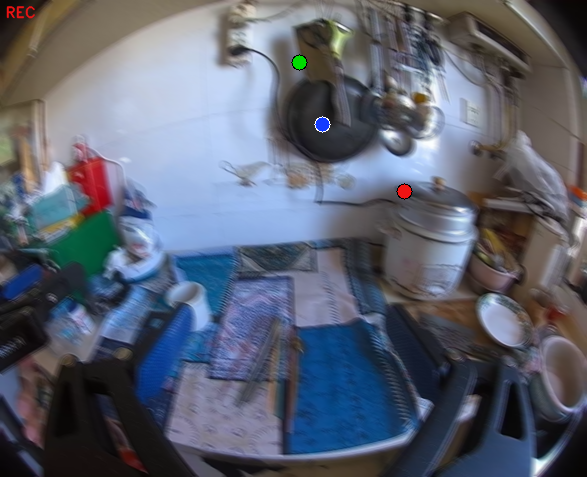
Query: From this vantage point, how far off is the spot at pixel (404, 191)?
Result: 50 cm.
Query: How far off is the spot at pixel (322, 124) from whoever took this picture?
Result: 47 cm.
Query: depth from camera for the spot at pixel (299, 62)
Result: 45 cm.
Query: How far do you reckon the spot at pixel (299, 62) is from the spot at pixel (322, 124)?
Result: 20 cm.
